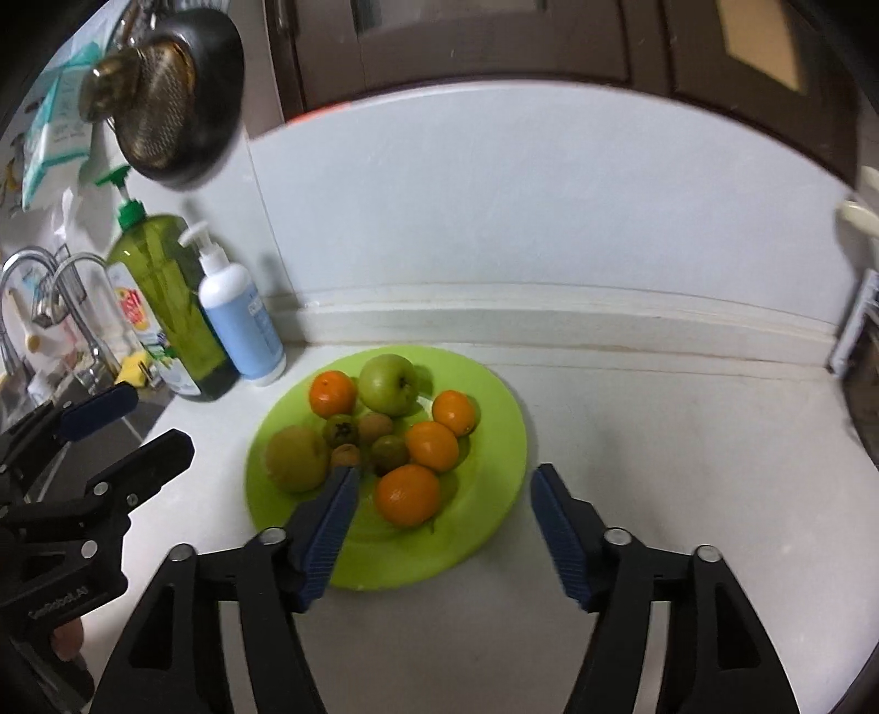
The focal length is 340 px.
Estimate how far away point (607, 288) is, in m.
0.287
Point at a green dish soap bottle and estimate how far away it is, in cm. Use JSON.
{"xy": [165, 308], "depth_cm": 24.8}
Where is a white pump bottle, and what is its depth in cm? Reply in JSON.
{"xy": [239, 319], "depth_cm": 28.0}
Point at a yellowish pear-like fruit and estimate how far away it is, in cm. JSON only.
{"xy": [297, 459], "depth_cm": 20.8}
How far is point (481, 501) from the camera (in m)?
0.202
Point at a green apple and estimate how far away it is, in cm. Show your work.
Position in the image: (389, 383)
Endpoints: (360, 374), (418, 394)
Apparent size = √((418 − 360)² + (394 − 374)²) = 61 px
True size ≈ 4.9 cm
Distance from the camera = focal length × true size / apparent size = 340 × 4.9 / 61 = 27.3 cm
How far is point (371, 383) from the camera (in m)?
0.254
